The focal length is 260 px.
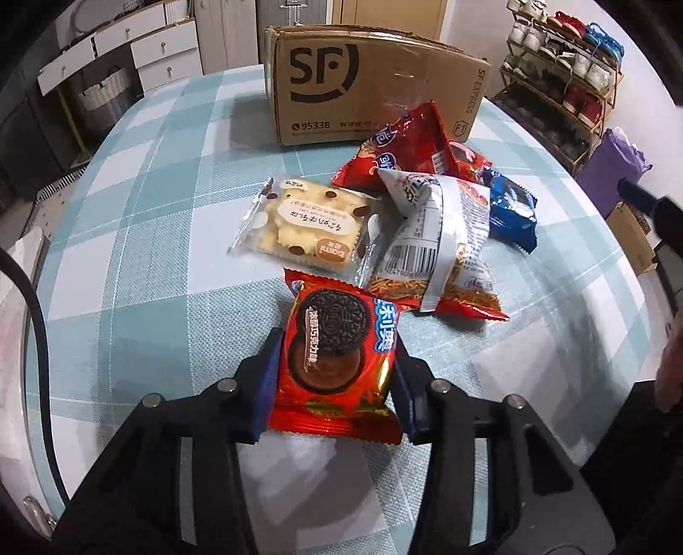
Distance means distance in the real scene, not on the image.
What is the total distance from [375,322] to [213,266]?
0.367ft

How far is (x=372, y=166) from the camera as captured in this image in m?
0.179

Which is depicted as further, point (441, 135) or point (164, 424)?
point (441, 135)

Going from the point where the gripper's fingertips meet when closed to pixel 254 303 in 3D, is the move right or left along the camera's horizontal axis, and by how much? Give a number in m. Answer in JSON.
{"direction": "left", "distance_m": 0.045}

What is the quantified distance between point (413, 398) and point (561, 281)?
20.0 cm

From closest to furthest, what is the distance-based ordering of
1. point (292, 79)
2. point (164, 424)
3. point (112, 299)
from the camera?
point (164, 424) < point (112, 299) < point (292, 79)

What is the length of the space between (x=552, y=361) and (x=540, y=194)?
20.8 cm

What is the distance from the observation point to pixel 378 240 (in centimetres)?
16.4

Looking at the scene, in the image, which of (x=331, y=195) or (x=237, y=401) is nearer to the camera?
(x=237, y=401)

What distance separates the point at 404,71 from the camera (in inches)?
6.65

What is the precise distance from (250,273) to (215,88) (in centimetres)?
38.9

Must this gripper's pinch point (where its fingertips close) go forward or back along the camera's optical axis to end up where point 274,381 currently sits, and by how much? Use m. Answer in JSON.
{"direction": "back", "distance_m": 0.047}

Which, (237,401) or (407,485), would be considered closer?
(237,401)

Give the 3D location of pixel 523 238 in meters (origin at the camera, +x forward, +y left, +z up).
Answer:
(0.168, -0.150, 0.024)

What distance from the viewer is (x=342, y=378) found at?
0.283 ft

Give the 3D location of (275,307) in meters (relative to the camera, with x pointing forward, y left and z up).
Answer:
(0.143, 0.033, -0.022)

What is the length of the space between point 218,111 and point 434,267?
0.327 metres

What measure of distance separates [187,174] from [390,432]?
24.7 centimetres

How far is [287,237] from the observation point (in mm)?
151

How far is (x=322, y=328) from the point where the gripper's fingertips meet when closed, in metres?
0.040

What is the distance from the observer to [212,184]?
0.642 feet

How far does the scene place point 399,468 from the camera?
3.87 inches

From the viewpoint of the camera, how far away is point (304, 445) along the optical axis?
104 mm

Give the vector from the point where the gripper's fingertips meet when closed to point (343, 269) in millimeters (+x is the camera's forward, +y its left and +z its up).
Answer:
(20, -5, 34)

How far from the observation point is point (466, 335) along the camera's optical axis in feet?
0.450

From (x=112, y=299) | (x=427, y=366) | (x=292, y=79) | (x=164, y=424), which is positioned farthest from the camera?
(x=292, y=79)

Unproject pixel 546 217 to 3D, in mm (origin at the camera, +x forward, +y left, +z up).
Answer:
(209, -225, 54)
